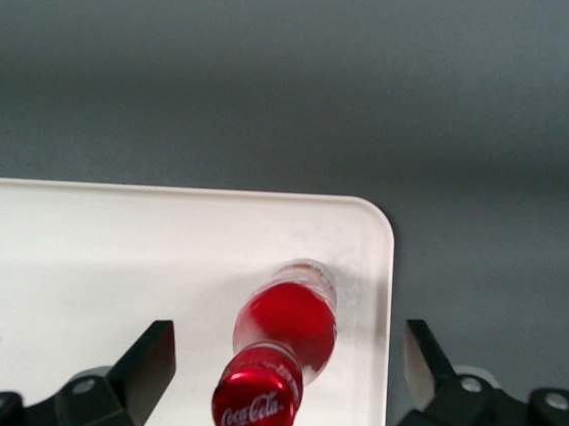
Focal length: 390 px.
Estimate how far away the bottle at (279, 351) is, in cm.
18.5
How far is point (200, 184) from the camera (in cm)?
31.5
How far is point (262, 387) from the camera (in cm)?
12.8
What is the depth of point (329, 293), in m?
0.26
